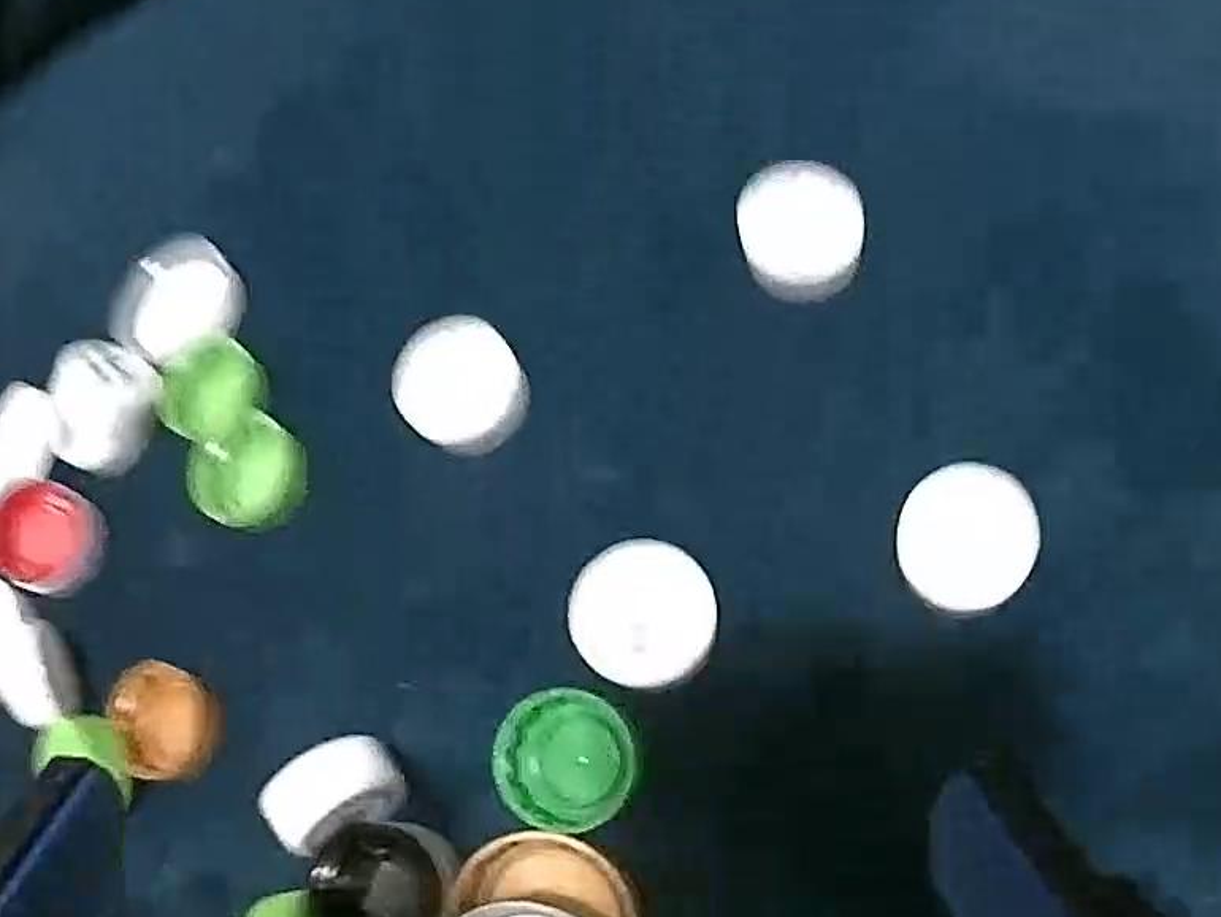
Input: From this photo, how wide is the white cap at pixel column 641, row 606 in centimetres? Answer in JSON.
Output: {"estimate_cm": 3.2}
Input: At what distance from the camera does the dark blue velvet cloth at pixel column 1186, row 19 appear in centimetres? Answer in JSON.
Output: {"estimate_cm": 20.6}
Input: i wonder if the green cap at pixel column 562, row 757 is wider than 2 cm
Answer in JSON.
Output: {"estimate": true}
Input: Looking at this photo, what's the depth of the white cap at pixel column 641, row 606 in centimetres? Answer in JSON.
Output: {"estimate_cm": 20.5}
